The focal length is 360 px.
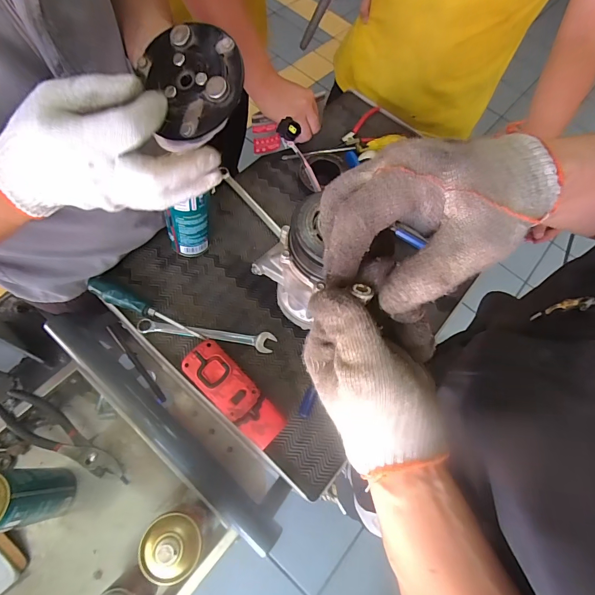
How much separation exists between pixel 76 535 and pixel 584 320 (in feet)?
2.091

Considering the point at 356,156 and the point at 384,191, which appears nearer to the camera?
the point at 384,191

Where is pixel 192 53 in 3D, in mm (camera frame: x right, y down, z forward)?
(-89, -207, 307)

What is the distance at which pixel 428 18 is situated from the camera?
2.279 feet

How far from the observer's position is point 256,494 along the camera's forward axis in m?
0.542

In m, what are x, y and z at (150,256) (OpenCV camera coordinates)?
(-0.234, -0.065, 0.576)

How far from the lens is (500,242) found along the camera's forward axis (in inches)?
8.14

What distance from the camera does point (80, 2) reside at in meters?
0.338

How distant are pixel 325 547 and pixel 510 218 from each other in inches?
49.12

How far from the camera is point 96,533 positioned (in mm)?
496

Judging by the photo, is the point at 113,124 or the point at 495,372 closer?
the point at 113,124

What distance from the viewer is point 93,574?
18.84 inches

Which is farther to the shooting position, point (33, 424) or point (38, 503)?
point (33, 424)

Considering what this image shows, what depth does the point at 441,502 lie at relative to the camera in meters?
0.237

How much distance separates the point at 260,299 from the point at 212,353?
0.124 metres

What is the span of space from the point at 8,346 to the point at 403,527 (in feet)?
4.291

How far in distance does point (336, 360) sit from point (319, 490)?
31.0 centimetres

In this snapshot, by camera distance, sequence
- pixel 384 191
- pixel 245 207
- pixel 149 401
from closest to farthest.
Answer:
pixel 384 191, pixel 149 401, pixel 245 207

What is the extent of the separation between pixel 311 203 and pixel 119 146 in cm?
21.6

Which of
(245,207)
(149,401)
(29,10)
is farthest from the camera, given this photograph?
(245,207)

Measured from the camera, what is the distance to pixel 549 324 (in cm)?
28.7

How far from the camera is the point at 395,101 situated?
2.713 ft

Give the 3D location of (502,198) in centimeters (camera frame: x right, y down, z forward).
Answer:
(11.5, -5.6, 20.6)
